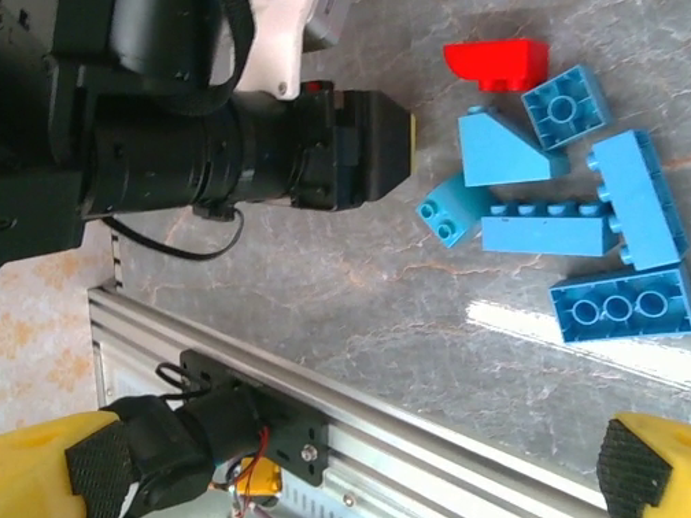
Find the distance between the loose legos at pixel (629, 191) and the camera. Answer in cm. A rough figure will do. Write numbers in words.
Twenty-four centimetres
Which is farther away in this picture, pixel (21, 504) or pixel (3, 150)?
Pixel (3, 150)
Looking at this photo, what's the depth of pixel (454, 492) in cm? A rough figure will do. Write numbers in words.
Thirty-nine centimetres
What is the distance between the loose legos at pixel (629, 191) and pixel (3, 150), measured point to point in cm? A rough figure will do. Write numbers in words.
Twenty-five centimetres
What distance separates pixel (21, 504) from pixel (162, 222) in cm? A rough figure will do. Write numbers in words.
Fifty-two centimetres
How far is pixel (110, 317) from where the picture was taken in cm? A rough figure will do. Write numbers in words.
Sixty-eight centimetres
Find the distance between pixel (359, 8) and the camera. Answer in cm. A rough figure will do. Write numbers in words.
Thirty-five centimetres
